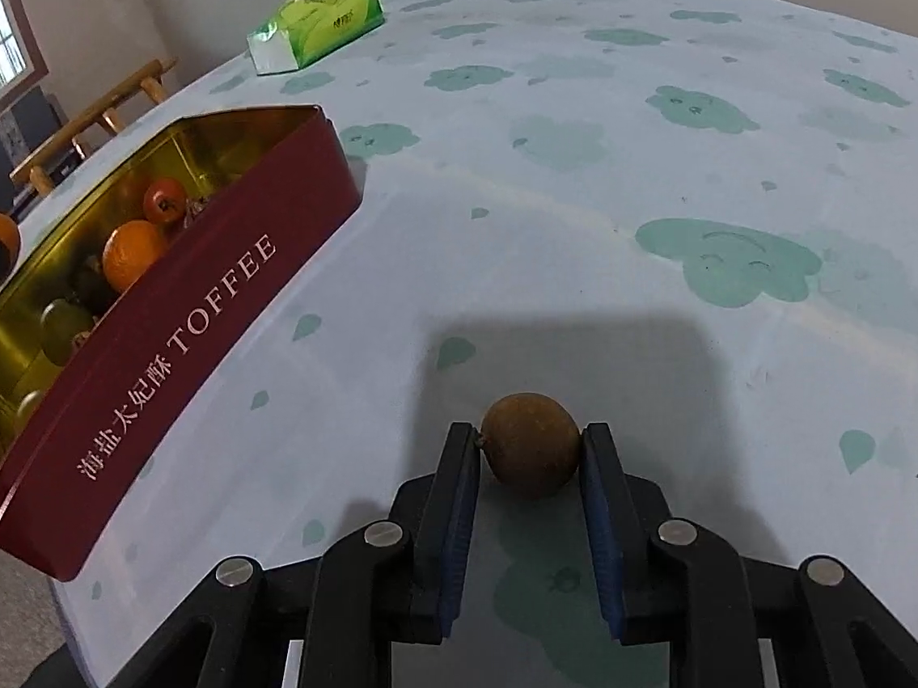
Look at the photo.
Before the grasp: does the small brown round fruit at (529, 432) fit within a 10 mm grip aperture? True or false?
false
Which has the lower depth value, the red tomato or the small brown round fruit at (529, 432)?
small brown round fruit
